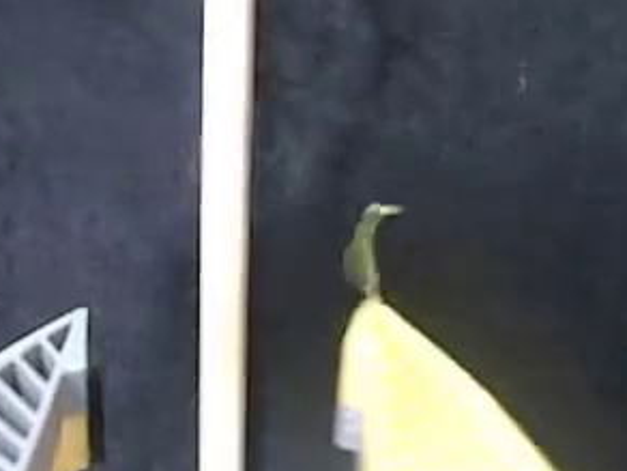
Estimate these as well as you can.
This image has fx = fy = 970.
the loose chopstick at pixel (x=226, y=11) observed depth: 12.8 centimetres
3D distance between the loose chopstick at pixel (x=226, y=11) and point (x=250, y=7): 0.3 centimetres
camera-to-point (x=168, y=343) distance: 14.2 centimetres
point (x=598, y=424) depth estimate: 13.8 centimetres
depth at point (x=162, y=112): 13.3 centimetres
point (x=250, y=7) depth value: 12.7 centimetres
